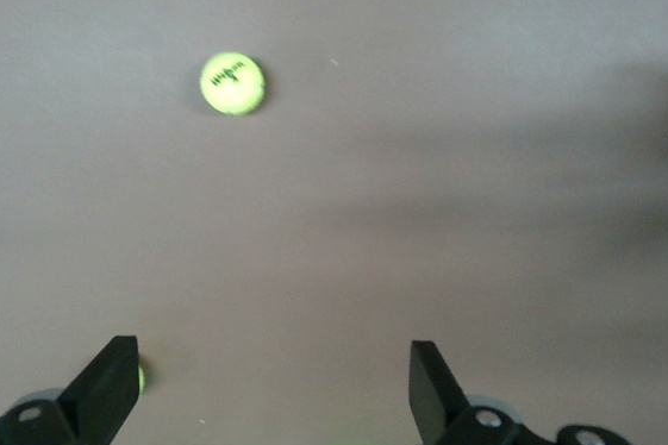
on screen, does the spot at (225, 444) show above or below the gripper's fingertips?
below
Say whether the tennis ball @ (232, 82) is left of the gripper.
yep
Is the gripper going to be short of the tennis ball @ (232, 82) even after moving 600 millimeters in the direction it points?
nope
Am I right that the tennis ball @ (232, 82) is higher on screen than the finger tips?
yep
